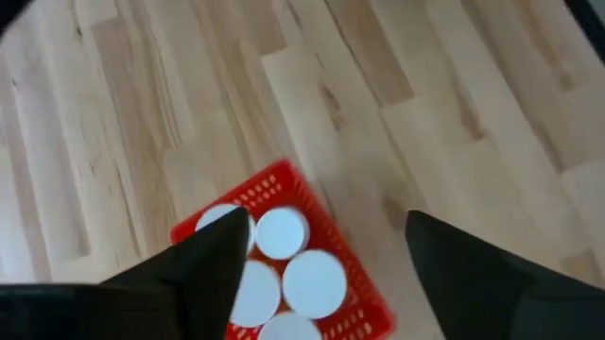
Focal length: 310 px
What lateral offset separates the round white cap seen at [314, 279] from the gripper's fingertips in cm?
0.4 cm to the left
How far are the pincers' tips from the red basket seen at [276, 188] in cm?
about 14.7 cm
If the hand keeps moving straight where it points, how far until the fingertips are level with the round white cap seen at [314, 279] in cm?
about 7.8 cm
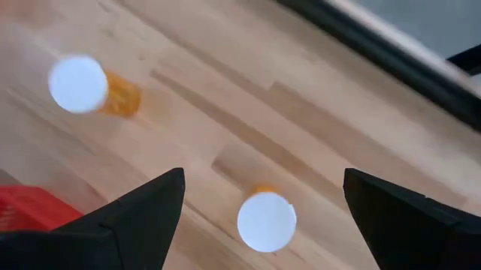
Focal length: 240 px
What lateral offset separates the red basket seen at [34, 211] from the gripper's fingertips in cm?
20.1 cm to the left
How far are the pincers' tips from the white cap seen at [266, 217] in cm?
about 8.9 cm
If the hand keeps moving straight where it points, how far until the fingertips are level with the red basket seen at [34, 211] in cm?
about 8.4 cm
